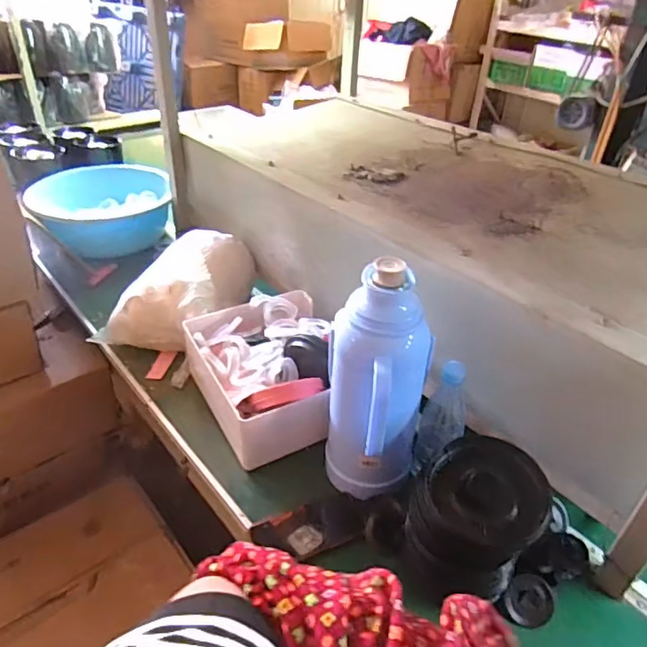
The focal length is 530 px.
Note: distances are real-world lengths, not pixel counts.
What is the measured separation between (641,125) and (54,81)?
7.219ft

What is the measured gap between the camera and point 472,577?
2.116ft

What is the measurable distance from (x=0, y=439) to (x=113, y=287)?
1.446 ft

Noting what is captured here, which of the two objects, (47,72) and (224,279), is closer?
(224,279)

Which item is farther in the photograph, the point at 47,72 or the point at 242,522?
the point at 47,72

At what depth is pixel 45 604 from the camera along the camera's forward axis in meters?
1.11

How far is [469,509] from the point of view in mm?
623

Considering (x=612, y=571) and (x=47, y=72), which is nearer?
(x=612, y=571)

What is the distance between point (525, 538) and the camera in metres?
0.62

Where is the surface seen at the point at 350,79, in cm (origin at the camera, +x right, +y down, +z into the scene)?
(8.0, -73.7, 159.1)

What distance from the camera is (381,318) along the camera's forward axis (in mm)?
653

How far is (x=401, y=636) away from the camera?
28.6cm

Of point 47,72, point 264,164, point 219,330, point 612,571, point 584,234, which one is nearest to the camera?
point 612,571

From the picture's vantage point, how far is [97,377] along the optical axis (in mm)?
1256

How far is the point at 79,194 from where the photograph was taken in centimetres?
147.7

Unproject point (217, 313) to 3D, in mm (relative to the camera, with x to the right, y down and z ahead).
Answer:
(-202, -20, 1001)

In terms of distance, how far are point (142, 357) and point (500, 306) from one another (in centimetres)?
70.2

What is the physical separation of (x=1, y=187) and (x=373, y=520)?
0.90 metres

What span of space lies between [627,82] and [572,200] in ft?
2.25

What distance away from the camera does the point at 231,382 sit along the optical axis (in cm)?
86.8

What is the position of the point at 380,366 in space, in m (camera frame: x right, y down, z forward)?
(0.070, 0.052, 0.641)

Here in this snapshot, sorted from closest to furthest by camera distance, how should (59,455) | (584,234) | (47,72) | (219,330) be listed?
(584,234), (219,330), (59,455), (47,72)

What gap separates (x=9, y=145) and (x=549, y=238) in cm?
147.6
